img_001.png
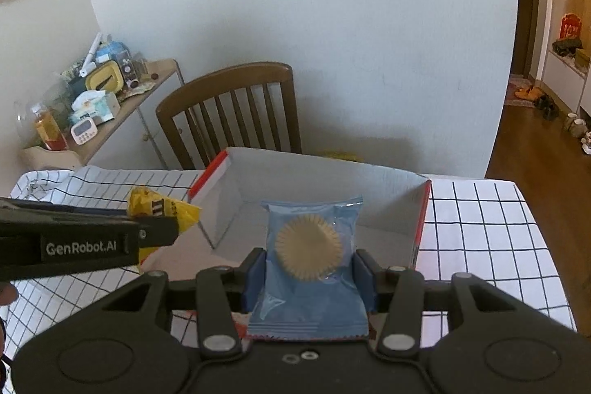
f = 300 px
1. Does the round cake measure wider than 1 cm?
Yep
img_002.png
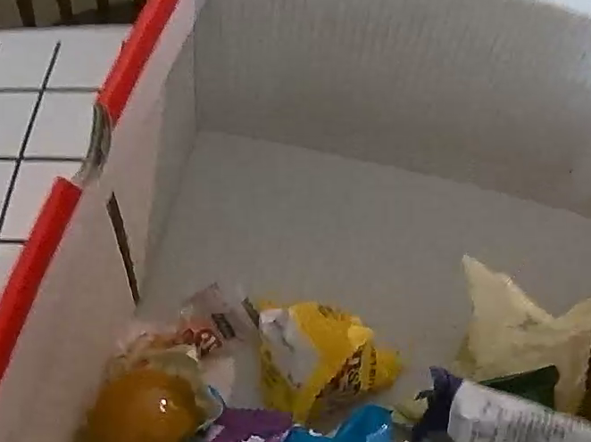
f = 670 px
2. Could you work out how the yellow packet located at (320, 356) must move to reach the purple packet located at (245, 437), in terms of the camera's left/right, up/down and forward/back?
2.3 cm to the left, 2.2 cm down, 2.4 cm back
